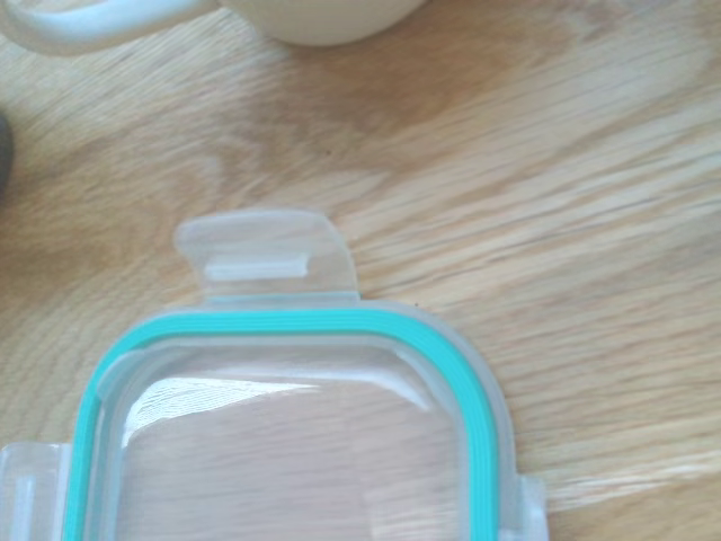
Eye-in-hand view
Find the lid. Give the pixel, then the depth in centimetres.
(305, 429), 18 centimetres

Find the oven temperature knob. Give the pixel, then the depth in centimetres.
This photo doesn't show any oven temperature knob.

Checking: how far is the spot at pixel (435, 145) from my camera right now? Round it. Reply in plain English.
18 centimetres from the camera.

